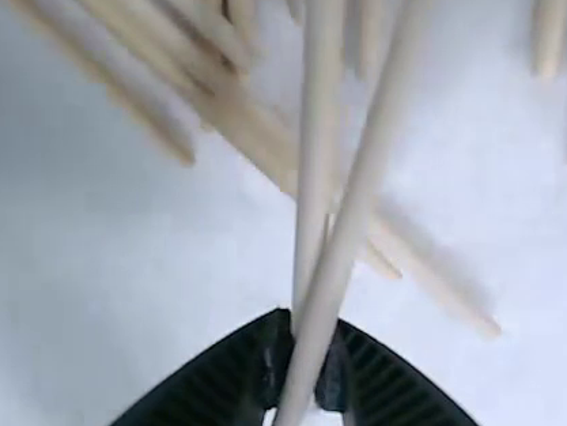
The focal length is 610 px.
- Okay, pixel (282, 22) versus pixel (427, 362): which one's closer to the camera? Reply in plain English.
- Pixel (282, 22).
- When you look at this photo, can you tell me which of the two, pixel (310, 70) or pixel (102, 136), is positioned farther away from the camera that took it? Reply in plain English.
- Looks like pixel (102, 136).
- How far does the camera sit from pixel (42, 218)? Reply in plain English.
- Its depth is about 164 mm.
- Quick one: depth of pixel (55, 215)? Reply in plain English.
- It's 163 mm away.
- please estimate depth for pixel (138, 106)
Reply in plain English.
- The camera is 145 mm from pixel (138, 106).
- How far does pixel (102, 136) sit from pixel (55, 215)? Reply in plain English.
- Roughly 28 mm.
